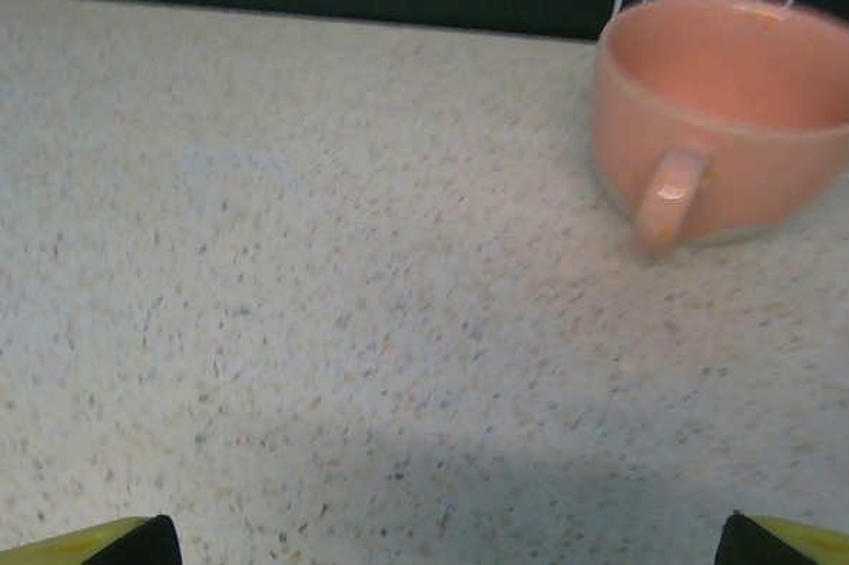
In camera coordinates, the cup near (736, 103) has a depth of 26.8 centimeters.
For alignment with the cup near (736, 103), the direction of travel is right.
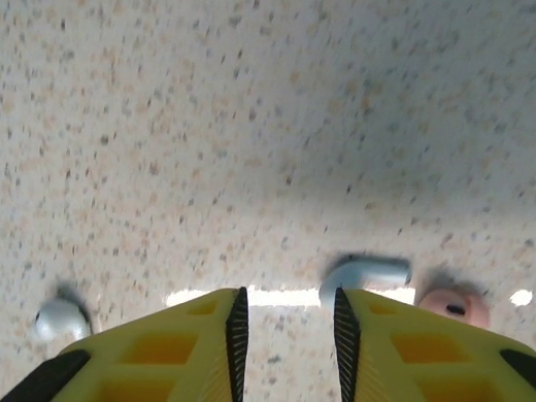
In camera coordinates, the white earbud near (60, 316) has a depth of 16.5 centimeters.
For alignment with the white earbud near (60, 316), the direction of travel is left.
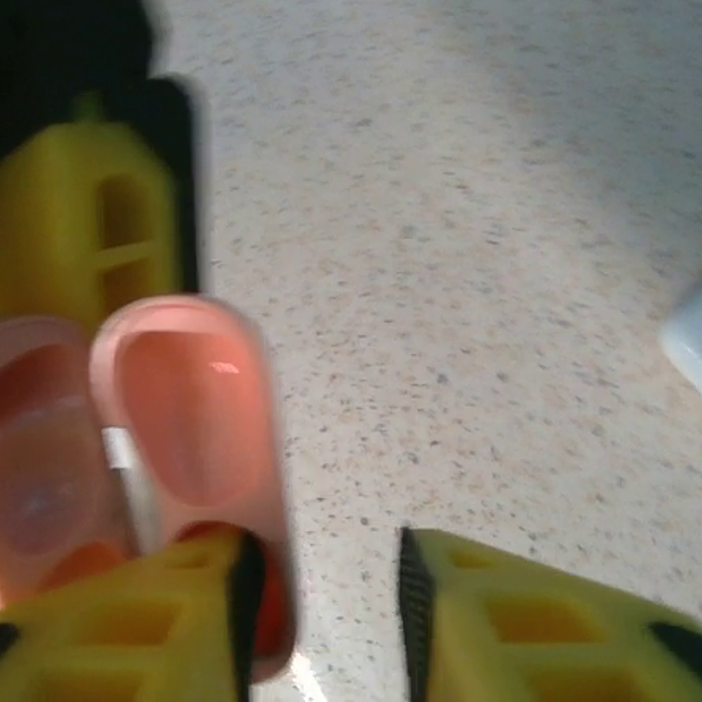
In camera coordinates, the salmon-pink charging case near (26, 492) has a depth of 7.3 centimeters.
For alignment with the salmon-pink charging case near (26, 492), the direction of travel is left.
